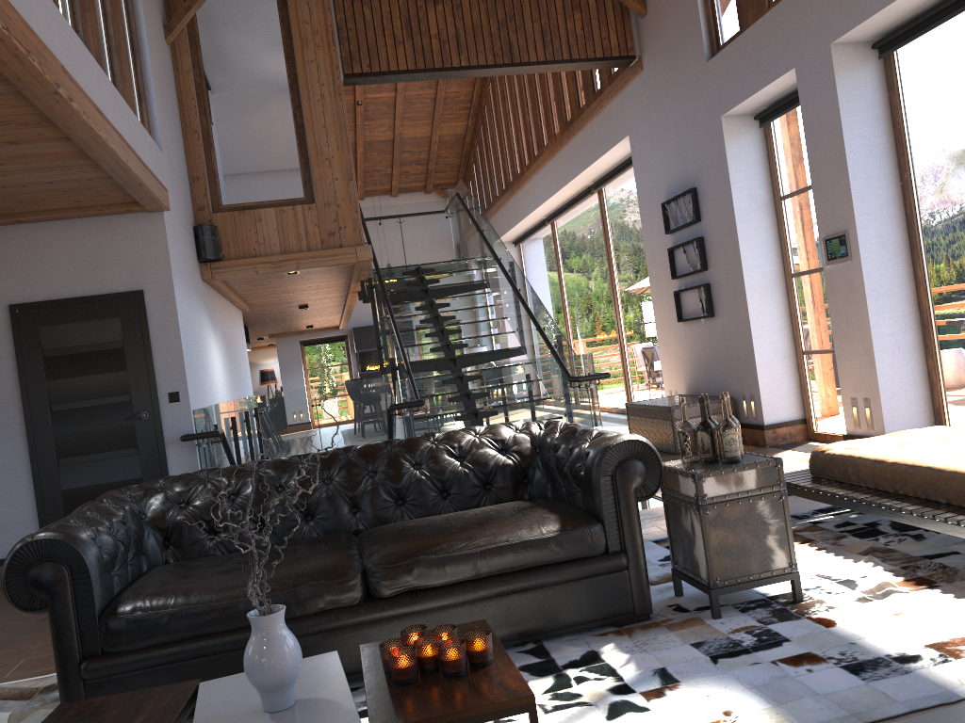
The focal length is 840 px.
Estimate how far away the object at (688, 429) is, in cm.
365.1
